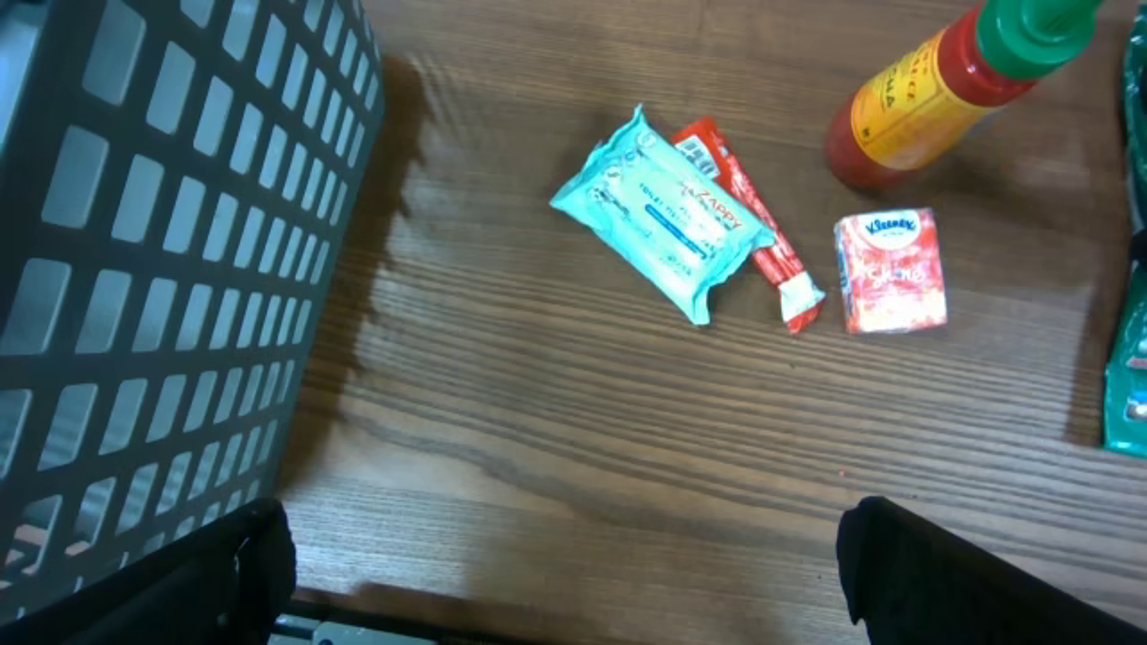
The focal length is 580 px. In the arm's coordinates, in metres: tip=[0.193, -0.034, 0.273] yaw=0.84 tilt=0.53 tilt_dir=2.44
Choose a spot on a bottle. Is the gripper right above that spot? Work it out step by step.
Bottle: at (1013, 38)
Where the gripper would land: (581, 406)
Offset right in the picture ≈ 0.176 m
Offset up in the picture ≈ 0.160 m
Picture right, in the arm's axes = (cos(yaw), sin(yaw)) = (cos(0.84), sin(0.84)) = (0.667, 0.745)
Picture up, in the arm's axes = (-sin(yaw), cos(yaw)) = (-0.745, 0.667)
Move = offset right · picture right + offset up · picture up = 0.176 · (0.667, 0.745) + 0.160 · (-0.745, 0.667) = (-0.002, 0.238) m
New position = tip + move = (0.193, -0.034) + (-0.002, 0.238) = (0.191, 0.204) m
Distance to move = √((-0.002)² + 0.238²) = 0.238 m
Lined up (within 0.02 m)? 0.238 ≥ 0.02, so no
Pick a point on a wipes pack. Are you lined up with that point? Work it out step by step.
Wipes pack: at (638, 196)
Where the gripper would land: (581, 406)
Offset right in the picture ≈ 0.035 m
Offset up in the picture ≈ 0.131 m
Picture right, in the arm's axes = (cos(yaw), sin(yaw)) = (cos(0.84), sin(0.84)) = (0.667, 0.745)
Picture up, in the arm's axes = (-sin(yaw), cos(yaw)) = (-0.745, 0.667)
Move = offset right · picture right + offset up · picture up = 0.035 · (0.667, 0.745) + 0.131 · (-0.745, 0.667) = (-0.074, 0.113) m
New position = tip + move = (0.193, -0.034) + (-0.074, 0.113) = (0.119, 0.079) m
Distance to move = √((-0.074)² + 0.113²) = 0.135 m
Lined up (within 0.02 m)? 0.135 ≥ 0.02, so no
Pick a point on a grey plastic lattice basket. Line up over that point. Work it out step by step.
Grey plastic lattice basket: at (192, 106)
Where the gripper would land: (581, 406)
Offset right in the picture ≈ -0.128 m
Offset up in the picture ≈ 0.111 m
Picture right, in the arm's axes = (cos(yaw), sin(yaw)) = (cos(0.84), sin(0.84)) = (0.667, 0.745)
Picture up, in the arm's axes = (-sin(yaw), cos(yaw)) = (-0.745, 0.667)
Move = offset right · picture right + offset up · picture up = -0.128 · (0.667, 0.745) + 0.111 · (-0.745, 0.667) = (-0.168, -0.021) m
New position = tip + move = (0.193, -0.034) + (-0.168, -0.021) = (0.025, -0.055) m
Distance to move = √((-0.168)² + (-0.021)²) = 0.169 m
Lined up already (within 0.02 m)? 0.169 ≥ 0.02, so no
